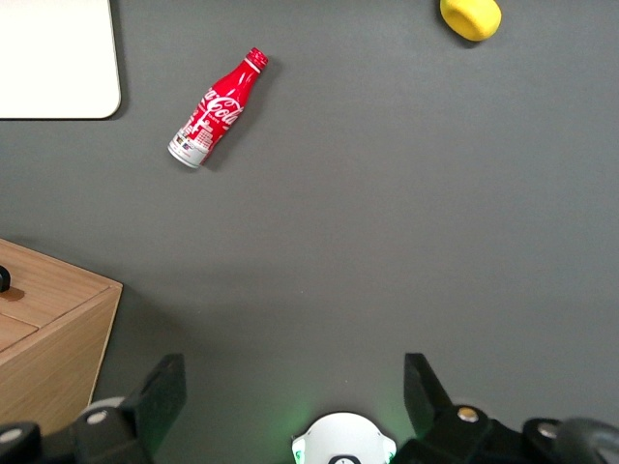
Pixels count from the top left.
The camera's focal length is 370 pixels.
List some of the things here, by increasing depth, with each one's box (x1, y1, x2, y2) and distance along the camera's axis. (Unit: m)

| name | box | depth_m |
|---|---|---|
| wooden drawer box | [0, 240, 122, 434] | 0.485 |
| red Coca-Cola bottle | [168, 48, 268, 168] | 0.503 |
| white plastic device | [0, 0, 121, 119] | 0.541 |

